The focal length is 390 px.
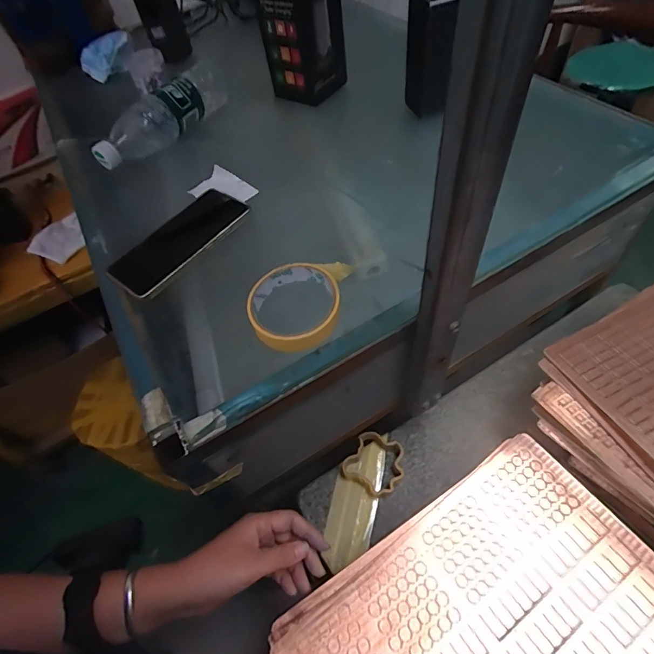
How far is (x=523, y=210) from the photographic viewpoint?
41.6cm

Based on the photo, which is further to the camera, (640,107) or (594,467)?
(640,107)

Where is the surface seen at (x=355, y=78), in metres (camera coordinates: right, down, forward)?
(0.043, -0.374, 0.592)

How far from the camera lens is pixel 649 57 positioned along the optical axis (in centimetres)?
112.9

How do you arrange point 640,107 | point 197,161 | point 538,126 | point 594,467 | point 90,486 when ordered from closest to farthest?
point 594,467
point 538,126
point 197,161
point 90,486
point 640,107

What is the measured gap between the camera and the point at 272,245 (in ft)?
1.771

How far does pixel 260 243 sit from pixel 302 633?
1.423 ft

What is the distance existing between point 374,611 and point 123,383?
0.698 m

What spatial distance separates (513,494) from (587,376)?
0.157m

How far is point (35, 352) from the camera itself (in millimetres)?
899

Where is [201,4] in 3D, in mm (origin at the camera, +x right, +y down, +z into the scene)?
(-257, -660, 803)

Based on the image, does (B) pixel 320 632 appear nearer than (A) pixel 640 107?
Yes

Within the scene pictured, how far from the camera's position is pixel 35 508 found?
43.25 inches

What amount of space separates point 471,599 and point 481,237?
32.1 centimetres

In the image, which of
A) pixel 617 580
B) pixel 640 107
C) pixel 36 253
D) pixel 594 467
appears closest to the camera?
pixel 617 580

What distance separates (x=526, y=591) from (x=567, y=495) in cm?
10.1

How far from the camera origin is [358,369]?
1.250ft

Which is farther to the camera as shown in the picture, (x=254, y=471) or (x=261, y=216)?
(x=261, y=216)

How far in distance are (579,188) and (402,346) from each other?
0.878 feet

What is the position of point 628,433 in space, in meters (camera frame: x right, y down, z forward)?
(0.305, 0.107, 0.397)

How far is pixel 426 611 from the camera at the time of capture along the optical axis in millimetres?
357

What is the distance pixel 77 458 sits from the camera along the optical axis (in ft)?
3.562

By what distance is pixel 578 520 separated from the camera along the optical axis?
38.0 cm
